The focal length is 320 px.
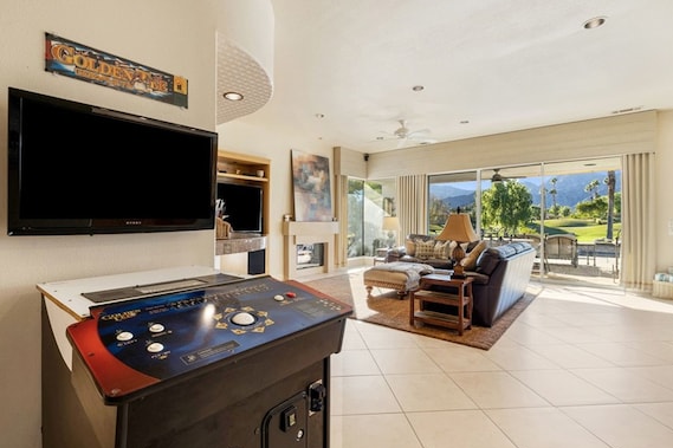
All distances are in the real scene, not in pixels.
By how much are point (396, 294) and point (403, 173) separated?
144 inches

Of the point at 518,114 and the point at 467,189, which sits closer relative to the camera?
the point at 518,114

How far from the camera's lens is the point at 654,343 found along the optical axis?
328 centimetres

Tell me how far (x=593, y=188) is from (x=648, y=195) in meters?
0.75

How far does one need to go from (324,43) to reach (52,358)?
3.05m

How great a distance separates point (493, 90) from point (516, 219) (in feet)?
11.1

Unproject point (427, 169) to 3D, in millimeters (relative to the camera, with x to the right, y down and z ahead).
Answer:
(2089, -1265, 7447)

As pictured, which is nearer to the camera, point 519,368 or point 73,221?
point 73,221

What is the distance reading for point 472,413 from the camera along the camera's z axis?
6.78 ft

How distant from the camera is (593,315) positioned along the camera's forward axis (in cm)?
425

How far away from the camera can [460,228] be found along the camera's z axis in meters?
3.50

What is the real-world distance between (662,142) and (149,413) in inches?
292

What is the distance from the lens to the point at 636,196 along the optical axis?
539 cm

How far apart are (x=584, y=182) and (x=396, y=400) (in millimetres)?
5945

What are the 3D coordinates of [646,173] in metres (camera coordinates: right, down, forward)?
(4.93, -0.81, 5.30)

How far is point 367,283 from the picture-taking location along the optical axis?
195 inches

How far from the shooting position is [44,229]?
103 cm

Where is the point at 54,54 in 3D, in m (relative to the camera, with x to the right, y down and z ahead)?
(-1.02, -0.61, 1.09)

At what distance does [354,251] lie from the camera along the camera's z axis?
26.8ft

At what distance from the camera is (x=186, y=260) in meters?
1.52

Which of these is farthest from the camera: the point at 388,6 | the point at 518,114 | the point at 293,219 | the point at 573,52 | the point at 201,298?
the point at 293,219

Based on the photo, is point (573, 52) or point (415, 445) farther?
point (573, 52)

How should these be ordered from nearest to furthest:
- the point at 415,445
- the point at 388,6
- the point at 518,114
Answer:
the point at 415,445 → the point at 388,6 → the point at 518,114
